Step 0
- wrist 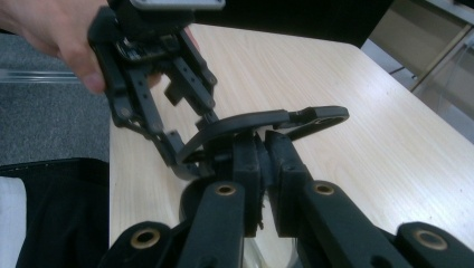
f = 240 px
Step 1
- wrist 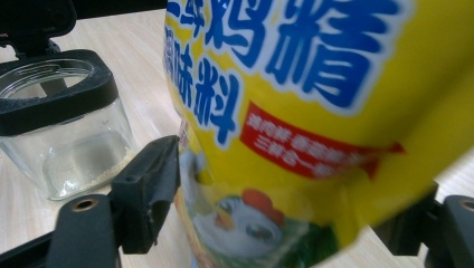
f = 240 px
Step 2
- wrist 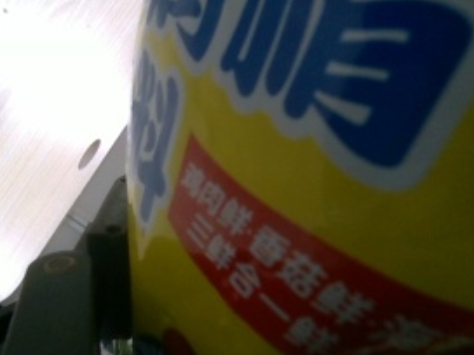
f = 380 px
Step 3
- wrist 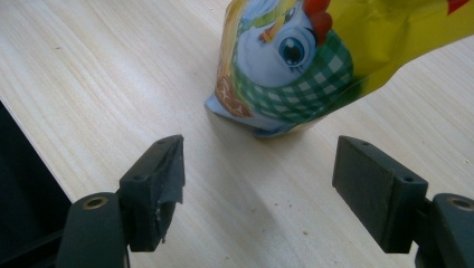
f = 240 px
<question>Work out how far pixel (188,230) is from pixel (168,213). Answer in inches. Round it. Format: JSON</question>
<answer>{"answer_in": 2}</answer>
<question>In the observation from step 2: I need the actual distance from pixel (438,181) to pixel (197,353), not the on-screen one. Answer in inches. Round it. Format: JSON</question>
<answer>{"answer_in": 2}</answer>
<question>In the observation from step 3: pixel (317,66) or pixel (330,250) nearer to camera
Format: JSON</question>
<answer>{"answer": "pixel (317,66)"}</answer>
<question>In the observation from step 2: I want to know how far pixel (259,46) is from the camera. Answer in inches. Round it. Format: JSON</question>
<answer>{"answer_in": 2}</answer>
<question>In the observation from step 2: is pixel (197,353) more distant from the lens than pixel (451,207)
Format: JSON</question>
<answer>{"answer": true}</answer>
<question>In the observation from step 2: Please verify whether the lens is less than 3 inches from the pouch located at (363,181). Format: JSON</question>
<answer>{"answer": true}</answer>
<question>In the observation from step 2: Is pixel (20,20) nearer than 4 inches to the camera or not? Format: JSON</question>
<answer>{"answer": false}</answer>
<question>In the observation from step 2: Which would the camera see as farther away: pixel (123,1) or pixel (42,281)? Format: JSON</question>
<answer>{"answer": "pixel (123,1)"}</answer>
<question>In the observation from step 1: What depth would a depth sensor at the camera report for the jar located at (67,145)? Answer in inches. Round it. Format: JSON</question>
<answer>{"answer_in": 6}</answer>
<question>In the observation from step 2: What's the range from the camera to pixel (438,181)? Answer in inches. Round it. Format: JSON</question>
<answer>{"answer_in": 2}</answer>
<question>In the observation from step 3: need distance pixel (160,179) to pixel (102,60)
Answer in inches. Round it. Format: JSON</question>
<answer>{"answer_in": 5}</answer>
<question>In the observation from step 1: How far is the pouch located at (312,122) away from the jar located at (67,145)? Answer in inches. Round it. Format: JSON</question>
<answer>{"answer_in": 6}</answer>
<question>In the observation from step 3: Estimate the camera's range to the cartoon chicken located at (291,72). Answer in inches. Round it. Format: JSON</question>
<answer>{"answer_in": 3}</answer>
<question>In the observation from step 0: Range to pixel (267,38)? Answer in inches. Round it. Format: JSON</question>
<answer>{"answer_in": 20}</answer>
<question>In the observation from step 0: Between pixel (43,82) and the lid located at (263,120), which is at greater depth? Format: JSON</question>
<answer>{"answer": "pixel (43,82)"}</answer>
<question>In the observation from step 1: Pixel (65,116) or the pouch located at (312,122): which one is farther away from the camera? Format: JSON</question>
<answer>{"answer": "pixel (65,116)"}</answer>
